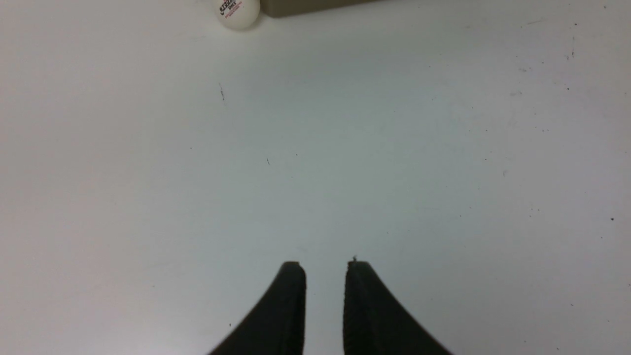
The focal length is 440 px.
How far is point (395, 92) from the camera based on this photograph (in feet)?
1.30

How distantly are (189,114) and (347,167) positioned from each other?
0.14m

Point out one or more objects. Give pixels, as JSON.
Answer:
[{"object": "bin", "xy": [305, 6]}]

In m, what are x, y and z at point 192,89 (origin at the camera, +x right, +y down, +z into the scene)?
(-0.104, -0.077, 0.370)

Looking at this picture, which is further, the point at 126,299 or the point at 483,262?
the point at 483,262

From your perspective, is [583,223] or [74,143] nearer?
[74,143]

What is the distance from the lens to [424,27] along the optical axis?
0.43m

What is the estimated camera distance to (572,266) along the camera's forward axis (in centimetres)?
36.2

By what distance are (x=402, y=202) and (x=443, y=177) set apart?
0.04 m

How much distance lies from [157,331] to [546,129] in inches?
14.38

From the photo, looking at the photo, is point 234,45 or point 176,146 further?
point 234,45

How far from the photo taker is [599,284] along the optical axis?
360mm

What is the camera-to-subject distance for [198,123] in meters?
0.36

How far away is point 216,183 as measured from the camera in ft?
1.13

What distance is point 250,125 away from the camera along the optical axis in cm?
36.6

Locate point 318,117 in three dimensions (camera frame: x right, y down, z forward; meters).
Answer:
(0.001, -0.056, 0.378)

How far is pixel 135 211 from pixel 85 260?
0.05 m

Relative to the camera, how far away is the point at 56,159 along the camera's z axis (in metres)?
0.33
